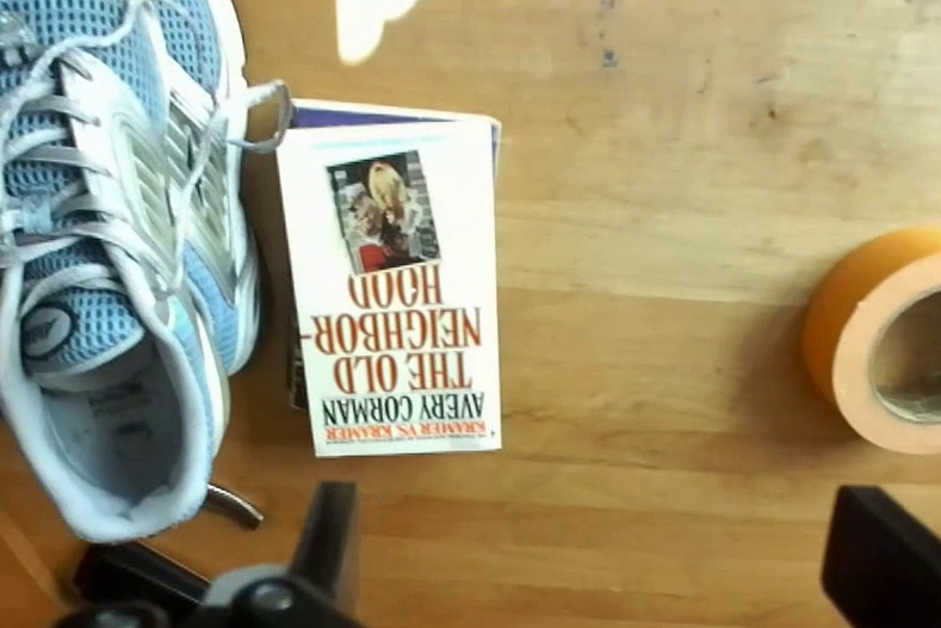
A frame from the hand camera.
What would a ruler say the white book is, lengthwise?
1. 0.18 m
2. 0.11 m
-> 1
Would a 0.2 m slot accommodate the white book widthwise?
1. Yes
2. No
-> 1
